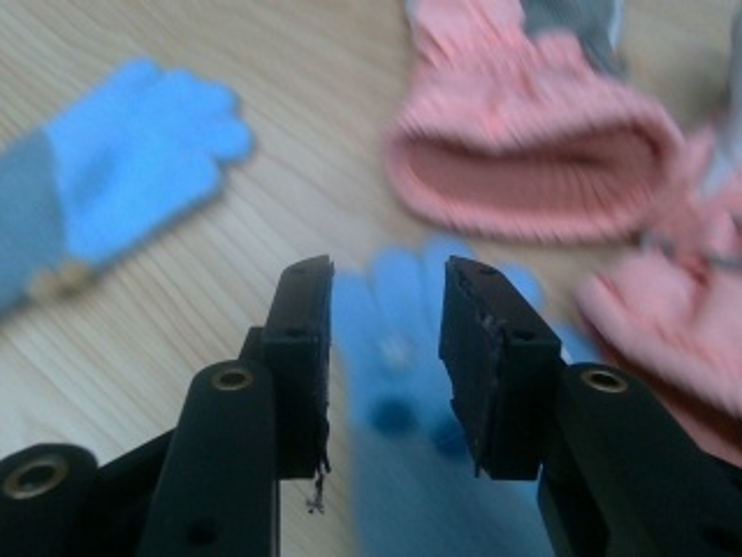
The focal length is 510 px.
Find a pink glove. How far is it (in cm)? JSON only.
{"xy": [534, 149], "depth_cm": 16.2}
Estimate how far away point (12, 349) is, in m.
0.165
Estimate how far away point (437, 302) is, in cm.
16.9
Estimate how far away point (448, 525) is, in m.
0.131
